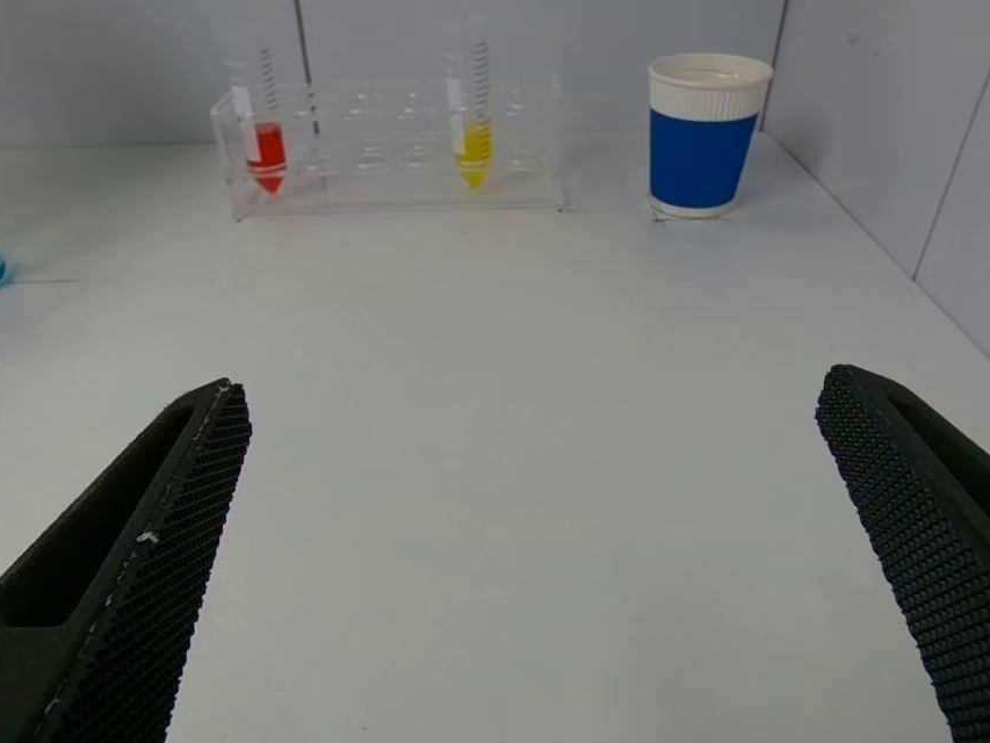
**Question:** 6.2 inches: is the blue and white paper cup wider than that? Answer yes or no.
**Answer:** No.

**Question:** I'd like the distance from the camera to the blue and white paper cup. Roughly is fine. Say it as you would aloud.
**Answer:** Eighteen inches.

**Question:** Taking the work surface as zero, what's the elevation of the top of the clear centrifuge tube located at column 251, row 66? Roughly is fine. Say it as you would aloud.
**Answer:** Four inches.

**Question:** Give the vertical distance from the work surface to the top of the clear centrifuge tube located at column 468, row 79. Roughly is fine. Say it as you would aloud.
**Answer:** Four inches.

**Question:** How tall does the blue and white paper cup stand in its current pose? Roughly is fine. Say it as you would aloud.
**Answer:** Four inches.

